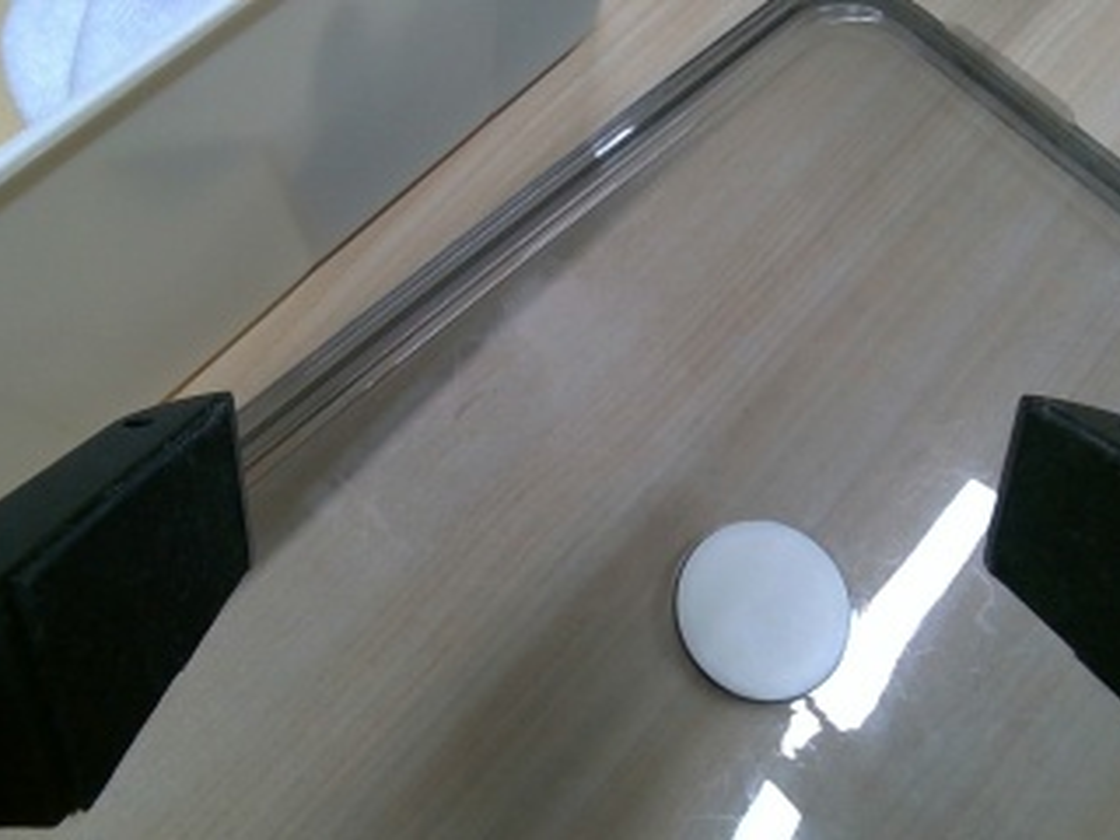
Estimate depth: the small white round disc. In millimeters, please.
154
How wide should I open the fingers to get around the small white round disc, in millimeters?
35
